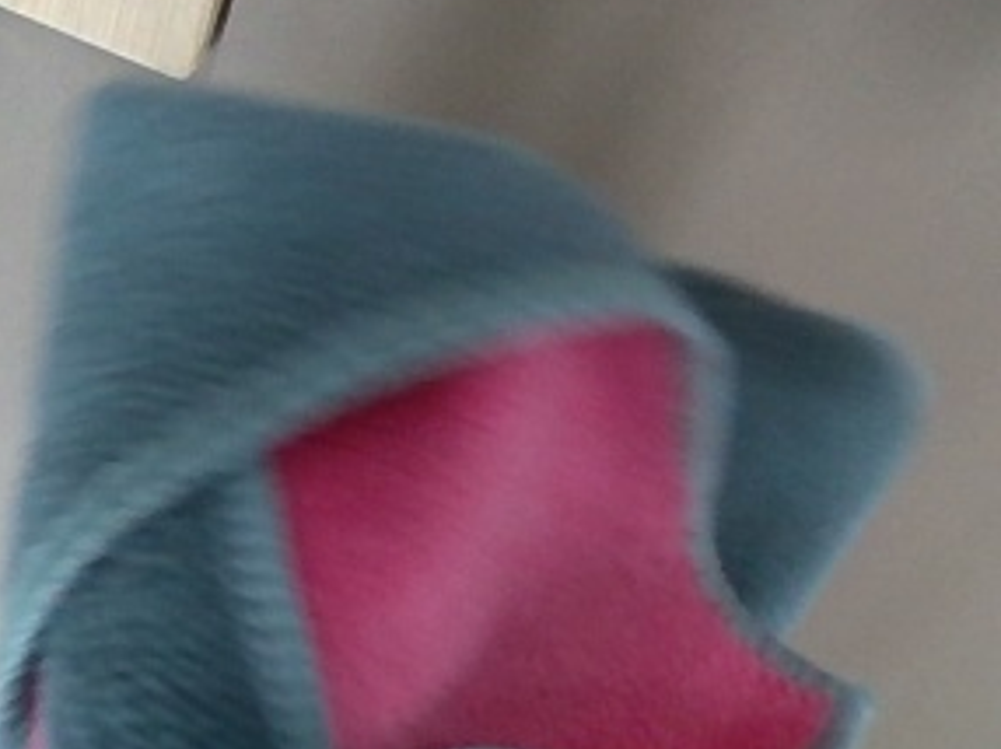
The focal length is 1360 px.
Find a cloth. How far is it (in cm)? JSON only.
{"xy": [432, 519], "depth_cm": 18.8}
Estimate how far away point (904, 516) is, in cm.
49.6
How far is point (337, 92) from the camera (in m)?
0.41
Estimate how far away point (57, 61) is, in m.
0.41
